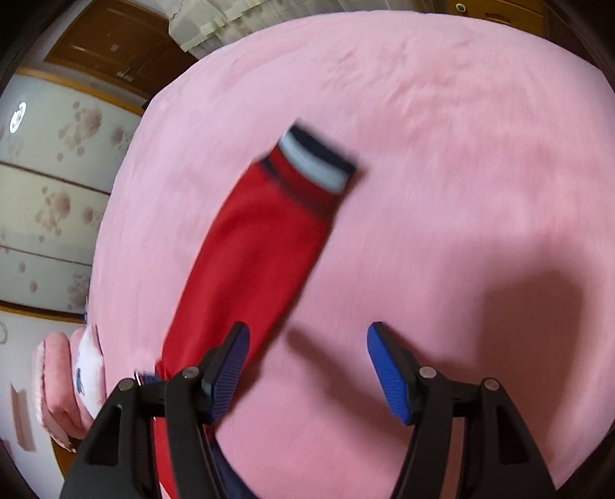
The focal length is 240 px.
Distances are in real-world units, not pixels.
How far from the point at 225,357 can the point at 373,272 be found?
0.277ft

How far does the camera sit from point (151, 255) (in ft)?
1.007

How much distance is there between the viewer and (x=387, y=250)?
11.9 cm

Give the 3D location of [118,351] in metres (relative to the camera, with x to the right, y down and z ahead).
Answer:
(-0.483, 0.224, 0.425)

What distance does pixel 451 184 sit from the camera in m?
0.101

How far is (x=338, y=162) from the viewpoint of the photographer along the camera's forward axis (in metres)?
0.131

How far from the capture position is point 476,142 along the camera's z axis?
0.091 meters

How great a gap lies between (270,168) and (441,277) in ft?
0.420

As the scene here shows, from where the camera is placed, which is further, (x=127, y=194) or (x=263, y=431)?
(x=127, y=194)

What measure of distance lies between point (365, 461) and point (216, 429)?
15.3cm

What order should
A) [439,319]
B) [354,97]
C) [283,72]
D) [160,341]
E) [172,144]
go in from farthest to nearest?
[172,144], [160,341], [283,72], [354,97], [439,319]

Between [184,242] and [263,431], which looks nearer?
[263,431]

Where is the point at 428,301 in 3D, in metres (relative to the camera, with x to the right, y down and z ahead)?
(0.060, 0.018, 0.104)

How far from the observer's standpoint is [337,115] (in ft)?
0.473

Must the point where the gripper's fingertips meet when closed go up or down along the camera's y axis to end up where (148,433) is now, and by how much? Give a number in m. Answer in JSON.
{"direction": "down", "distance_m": 0.025}

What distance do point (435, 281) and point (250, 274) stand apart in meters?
0.116

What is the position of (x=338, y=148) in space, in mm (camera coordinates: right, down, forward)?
(20, -77, 141)

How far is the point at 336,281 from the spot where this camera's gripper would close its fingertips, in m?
0.031

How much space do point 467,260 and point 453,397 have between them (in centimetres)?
6.4

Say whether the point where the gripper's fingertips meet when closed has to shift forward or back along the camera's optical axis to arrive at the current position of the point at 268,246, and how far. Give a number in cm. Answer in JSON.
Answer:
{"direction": "forward", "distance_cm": 2.4}

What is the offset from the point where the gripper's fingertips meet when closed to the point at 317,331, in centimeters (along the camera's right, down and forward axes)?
(0.5, 0.3, 0.7)

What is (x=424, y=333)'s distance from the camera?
0.337 feet

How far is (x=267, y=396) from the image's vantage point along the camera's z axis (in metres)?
0.150

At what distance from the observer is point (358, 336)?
0.400ft

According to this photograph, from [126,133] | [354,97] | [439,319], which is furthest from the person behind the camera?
[126,133]

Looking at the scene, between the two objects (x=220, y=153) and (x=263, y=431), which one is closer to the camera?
(x=263, y=431)

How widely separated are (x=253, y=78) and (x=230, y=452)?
0.414 metres
